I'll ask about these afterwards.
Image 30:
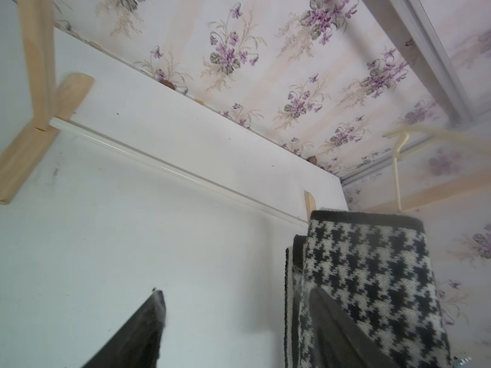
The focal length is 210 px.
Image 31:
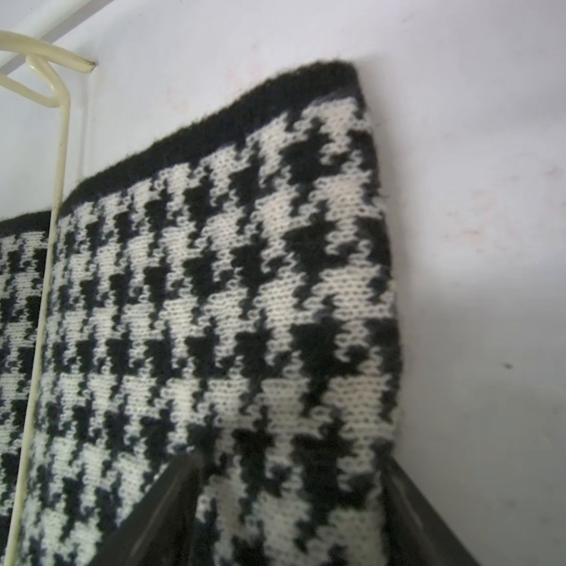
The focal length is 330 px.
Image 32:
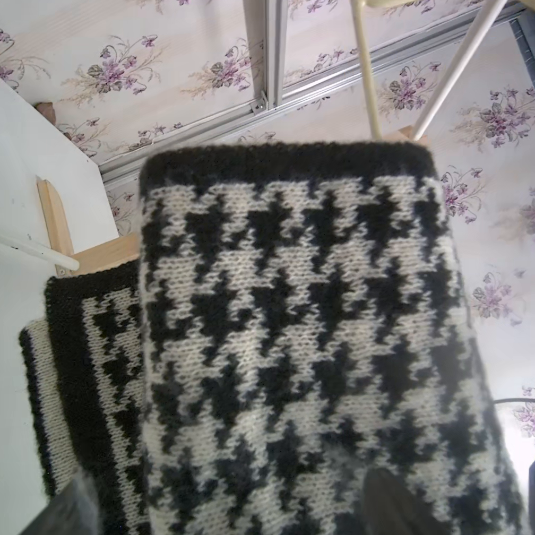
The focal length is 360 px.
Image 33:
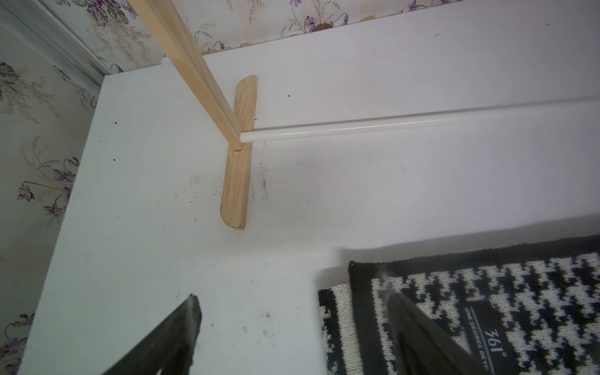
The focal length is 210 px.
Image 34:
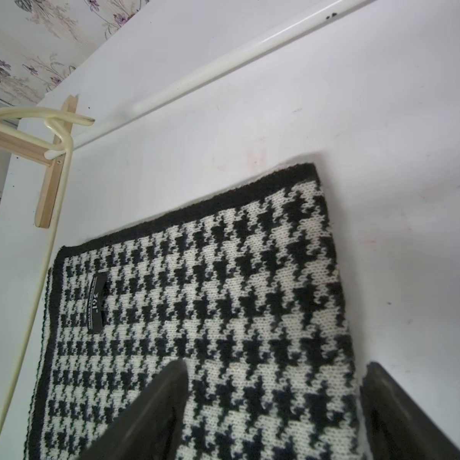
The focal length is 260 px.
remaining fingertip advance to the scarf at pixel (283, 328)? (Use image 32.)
Approximately 3.0 cm

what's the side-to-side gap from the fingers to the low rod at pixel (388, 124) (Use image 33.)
Right 12.3 cm

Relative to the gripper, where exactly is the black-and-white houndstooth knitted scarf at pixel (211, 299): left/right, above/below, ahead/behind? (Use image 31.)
Left 2.3 cm, then up 3.6 cm, then forward 3.3 cm

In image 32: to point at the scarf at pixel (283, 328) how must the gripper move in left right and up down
Right 1.4 cm, then up 2.7 cm

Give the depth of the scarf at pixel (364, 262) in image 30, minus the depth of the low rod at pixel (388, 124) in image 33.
-4.1 cm

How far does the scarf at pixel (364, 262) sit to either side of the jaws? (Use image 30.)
Right 14.2 cm

